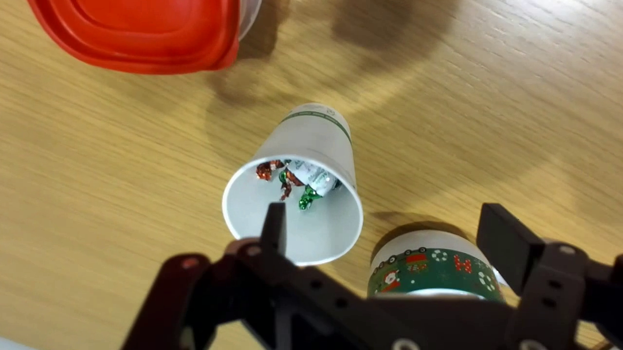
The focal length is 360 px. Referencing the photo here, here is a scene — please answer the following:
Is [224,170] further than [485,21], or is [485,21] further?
[224,170]

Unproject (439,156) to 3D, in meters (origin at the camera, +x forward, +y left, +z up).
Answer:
(0.305, -0.107, 0.017)

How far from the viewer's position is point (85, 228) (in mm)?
424

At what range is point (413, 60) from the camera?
0.866 feet

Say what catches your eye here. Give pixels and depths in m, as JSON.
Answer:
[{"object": "cup", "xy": [316, 140], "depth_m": 0.227}, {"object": "mug", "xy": [438, 262], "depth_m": 0.289}]

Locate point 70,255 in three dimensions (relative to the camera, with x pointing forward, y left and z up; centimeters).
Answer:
(45.8, 31.2, -10.2)

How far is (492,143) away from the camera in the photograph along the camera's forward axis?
0.956 feet

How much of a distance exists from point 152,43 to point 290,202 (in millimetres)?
144

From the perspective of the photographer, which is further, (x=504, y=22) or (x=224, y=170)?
(x=224, y=170)

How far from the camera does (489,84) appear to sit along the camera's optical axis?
0.266 meters

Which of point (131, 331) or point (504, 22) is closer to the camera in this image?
point (131, 331)

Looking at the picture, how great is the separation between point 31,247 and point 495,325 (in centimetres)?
55.4

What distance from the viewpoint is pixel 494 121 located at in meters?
0.281

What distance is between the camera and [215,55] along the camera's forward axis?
0.630 ft

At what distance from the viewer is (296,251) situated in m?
0.248

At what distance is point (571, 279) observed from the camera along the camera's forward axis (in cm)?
9.3

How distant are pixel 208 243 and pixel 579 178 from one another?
36.7cm

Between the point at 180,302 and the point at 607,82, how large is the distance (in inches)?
12.14
